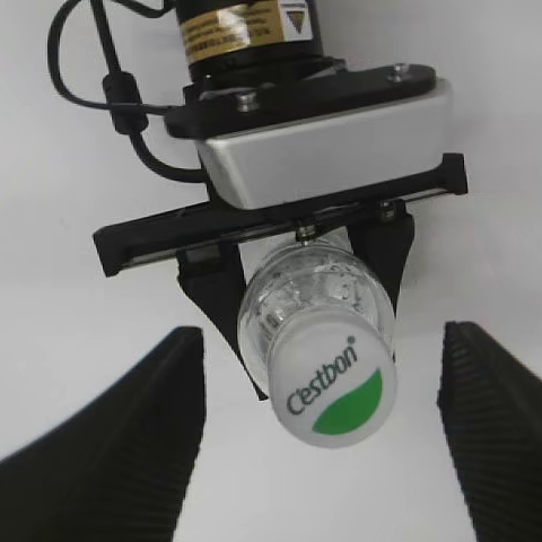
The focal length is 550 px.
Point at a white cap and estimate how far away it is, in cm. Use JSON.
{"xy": [333, 378], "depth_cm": 13.4}
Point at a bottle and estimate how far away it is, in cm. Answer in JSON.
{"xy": [315, 313], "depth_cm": 14.1}
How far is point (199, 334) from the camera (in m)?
0.113
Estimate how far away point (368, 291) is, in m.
0.196
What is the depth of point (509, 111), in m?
0.310
